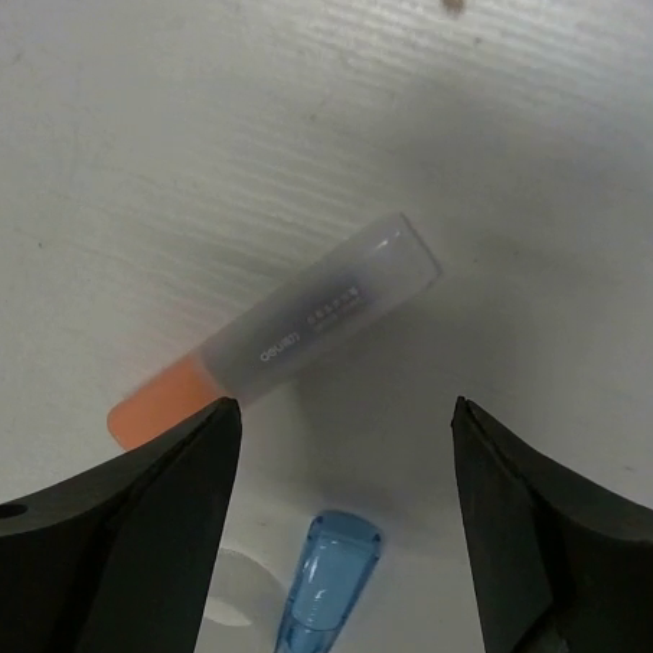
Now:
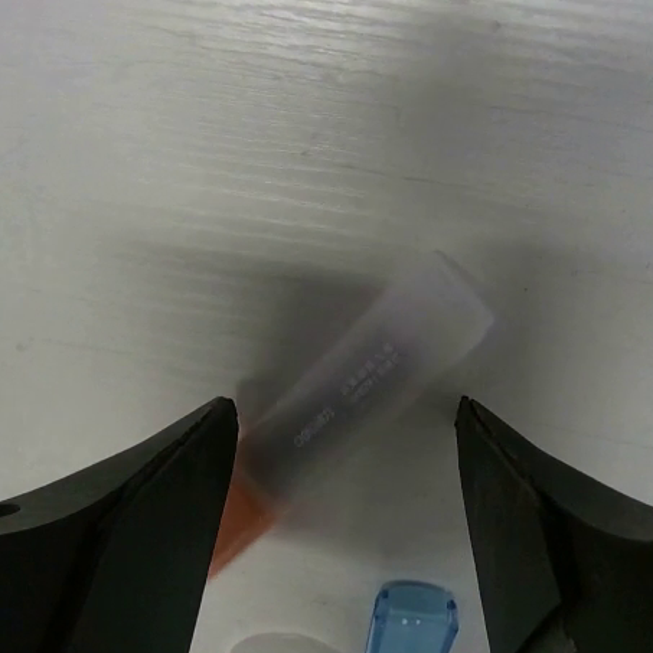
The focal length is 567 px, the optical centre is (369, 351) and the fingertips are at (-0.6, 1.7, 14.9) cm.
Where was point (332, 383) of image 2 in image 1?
[301, 314]
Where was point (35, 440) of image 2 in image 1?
[35, 332]
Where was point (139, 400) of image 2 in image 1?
[134, 308]
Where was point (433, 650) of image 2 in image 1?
[354, 573]
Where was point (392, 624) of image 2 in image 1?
[323, 545]
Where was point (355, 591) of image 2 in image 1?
[292, 515]
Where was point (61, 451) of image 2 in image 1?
[55, 347]
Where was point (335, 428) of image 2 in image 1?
[297, 351]
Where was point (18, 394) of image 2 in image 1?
[29, 287]
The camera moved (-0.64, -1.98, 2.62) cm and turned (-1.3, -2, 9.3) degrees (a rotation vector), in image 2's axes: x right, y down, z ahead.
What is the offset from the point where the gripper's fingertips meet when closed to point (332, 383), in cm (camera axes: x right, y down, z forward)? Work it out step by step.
In image 1: (301, 314)
Lens distortion: small
Without the rotation = (301, 314) rotated by (1.3, 2, -9.3) degrees = (315, 311)
Parallax in y = 311 − 383 = -72 px
Pixels from centre = 311 − 351 = -40 px
Depth = (focal length × move down − pixels from centre × move ahead) ÷ parallax = (567 × (-1.98) − (-40) × 2.62) ÷ (-72) = (-1122.66 − (-104.8)) ÷ (-72) = -1017.86 ÷ (-72) = 14.1 cm
Right of the camera = (x − centre x) × depth ÷ focal length = (332 − 369) × 14.1 ÷ 567 = -0.9 cm
Down from the camera = (y − centre y) × depth ÷ focal length = (383 − 351) × 14.1 ÷ 567 = 0.8 cm
From the fingertips = (right, down, depth) − fingertips = (-0.9, 0.8, 14.1) − (-0.6, 1.7, 14.9) = (-0.3, -0.9, -0.8) cm
Would closing now pinch that exact spot? maybe
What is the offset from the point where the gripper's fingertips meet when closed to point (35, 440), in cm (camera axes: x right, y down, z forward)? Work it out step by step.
In image 1: (35, 332)
Lens distortion: small
Without the rotation = (35, 332) rotated by (1.3, 2, -9.3) degrees = (61, 371)
Parallax in y = 371 − 440 = -69 px
Pixels from centre = 371 − 351 = 20 px
Depth = (focal length × move down − pixels from centre × move ahead) ÷ parallax = (567 × (-1.98) − 20 × 2.62) ÷ (-69) = (-1122.66 − 52.4) ÷ (-69) = -1175.06 ÷ (-69) = 17.0 cm
Right of the camera ≈ -10.2 cm
Down from the camera ≈ 2.7 cm
From the fingertips = (right, down, depth) − fingertips = (-10.2, 2.7, 17.0) − (-0.6, 1.7, 14.9) = (-9.6, 1.0, 2.1) cm
Would closing now pinch that exact spot? no
